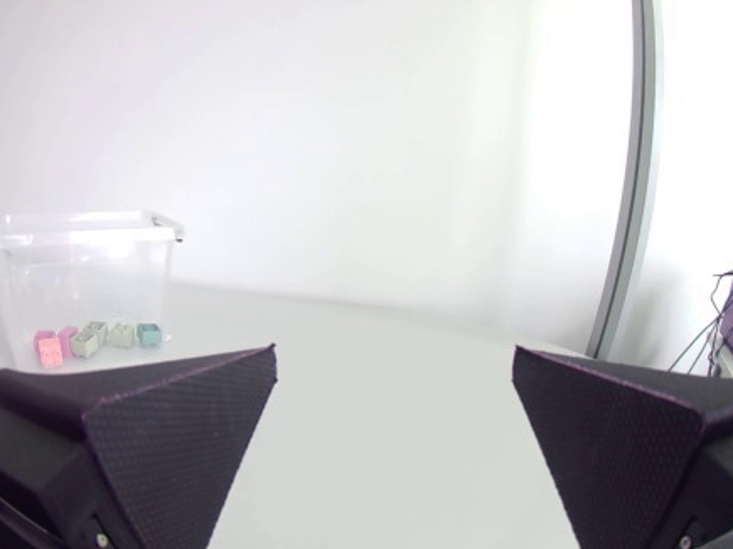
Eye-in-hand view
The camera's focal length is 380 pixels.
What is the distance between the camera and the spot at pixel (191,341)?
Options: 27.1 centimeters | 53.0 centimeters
53.0 centimeters
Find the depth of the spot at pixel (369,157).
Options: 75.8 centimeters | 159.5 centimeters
75.8 centimeters
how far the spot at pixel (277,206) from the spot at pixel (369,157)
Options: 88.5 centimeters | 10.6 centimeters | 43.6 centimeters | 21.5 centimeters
21.5 centimeters
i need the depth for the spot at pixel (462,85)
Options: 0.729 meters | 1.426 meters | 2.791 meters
0.729 meters
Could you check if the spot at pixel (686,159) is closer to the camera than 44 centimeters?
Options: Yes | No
No
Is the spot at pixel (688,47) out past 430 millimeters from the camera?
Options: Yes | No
Yes
